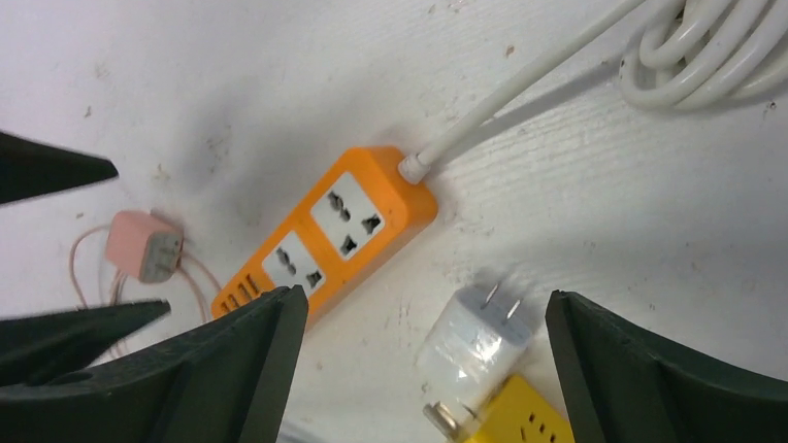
- distance from fingertips to the white charger seen at column 474, row 345?
Options: 0.154 m | 0.070 m
- 0.070 m
- distance left right from fingers to the orange USB charger seen at column 362, row 211?
Options: 0.032 m to the right | 0.032 m to the left
- 0.032 m to the left
